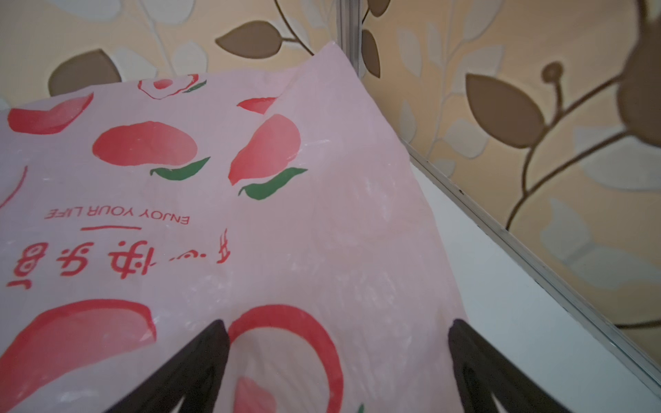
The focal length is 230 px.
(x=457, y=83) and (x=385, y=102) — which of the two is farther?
(x=385, y=102)

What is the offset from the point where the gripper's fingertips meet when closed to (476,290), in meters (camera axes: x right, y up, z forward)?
(0.129, -0.027, 0.120)

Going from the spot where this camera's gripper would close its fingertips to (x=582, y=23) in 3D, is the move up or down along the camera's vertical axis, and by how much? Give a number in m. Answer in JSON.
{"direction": "up", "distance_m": 0.183}

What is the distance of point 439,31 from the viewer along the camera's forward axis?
0.299 metres

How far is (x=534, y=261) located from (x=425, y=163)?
19.6 cm

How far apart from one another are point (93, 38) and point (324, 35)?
34.6 centimetres

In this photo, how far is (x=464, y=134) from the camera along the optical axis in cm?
31.9

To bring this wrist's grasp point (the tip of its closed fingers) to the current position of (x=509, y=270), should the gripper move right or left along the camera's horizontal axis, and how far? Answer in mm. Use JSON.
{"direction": "right", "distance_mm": 167}

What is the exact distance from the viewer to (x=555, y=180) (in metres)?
0.239

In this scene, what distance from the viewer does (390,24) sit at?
372 millimetres

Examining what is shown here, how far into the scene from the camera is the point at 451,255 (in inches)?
9.34

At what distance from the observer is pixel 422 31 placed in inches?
12.66

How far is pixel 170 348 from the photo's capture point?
14.6 centimetres

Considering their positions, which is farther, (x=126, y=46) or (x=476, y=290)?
(x=126, y=46)

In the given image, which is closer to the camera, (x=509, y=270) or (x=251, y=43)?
(x=509, y=270)

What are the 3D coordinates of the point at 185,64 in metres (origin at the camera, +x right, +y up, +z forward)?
(-0.249, 0.207, 0.377)

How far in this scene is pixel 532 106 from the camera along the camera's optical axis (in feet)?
0.771

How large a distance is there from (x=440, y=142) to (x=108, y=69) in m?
0.507

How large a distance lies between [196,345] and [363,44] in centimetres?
51.0

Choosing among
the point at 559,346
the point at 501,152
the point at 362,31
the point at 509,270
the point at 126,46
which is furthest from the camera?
the point at 362,31

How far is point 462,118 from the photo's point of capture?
311mm

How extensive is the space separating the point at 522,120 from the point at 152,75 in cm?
51.6

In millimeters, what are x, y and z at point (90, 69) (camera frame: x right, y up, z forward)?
(-355, 176, 332)

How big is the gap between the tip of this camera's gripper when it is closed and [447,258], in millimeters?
167

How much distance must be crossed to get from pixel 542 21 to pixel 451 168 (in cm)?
18.6

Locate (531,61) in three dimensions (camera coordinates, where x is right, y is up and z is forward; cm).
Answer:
(18.6, 12.6, 22.3)

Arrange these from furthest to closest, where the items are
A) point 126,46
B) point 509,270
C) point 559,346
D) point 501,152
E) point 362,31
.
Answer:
point 362,31, point 126,46, point 501,152, point 509,270, point 559,346
